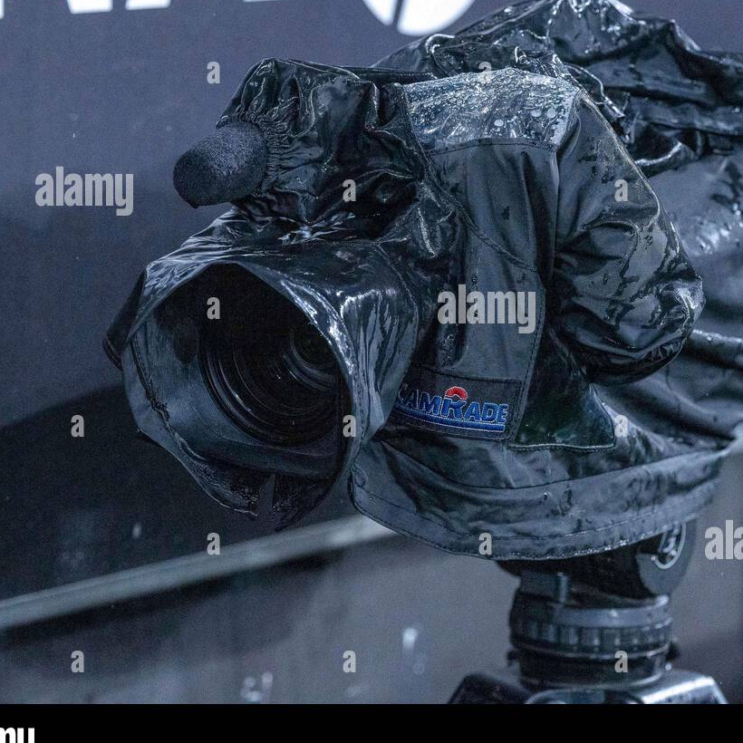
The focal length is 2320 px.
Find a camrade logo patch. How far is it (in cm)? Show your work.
Position in the image: (456, 404)
Edge pixels: (397, 397), (510, 410)
Apparent span = sqrt((510 - 397)**2 + (410 - 397)**2) = 114 px
True span ~ 7.8 cm
Depth = focal length * true span / apparent span = 2320 * 7.8 / 114 = 158.7 cm
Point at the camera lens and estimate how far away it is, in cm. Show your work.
Position in the image: (270, 369)
Edge pixels: (224, 294), (313, 439)
Apparent span = sqrt((313 - 224)**2 + (439 - 294)**2) = 170 px
True span ~ 11.6 cm
Depth = focal length * true span / apparent span = 2320 * 11.6 / 170 = 158.3 cm
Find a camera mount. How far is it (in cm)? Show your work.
Position in the image: (596, 631)
Edge pixels: (450, 701), (681, 579)
Apparent span = sqrt((681 - 450)**2 + (701 - 579)**2) = 261 px
True span ~ 20.3 cm
Depth = focal length * true span / apparent span = 2320 * 20.3 / 261 = 180.4 cm
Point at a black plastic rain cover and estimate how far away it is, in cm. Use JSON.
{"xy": [434, 244], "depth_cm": 155.5}
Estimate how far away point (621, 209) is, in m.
1.553
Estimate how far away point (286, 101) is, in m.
1.556
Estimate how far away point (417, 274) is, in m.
1.546
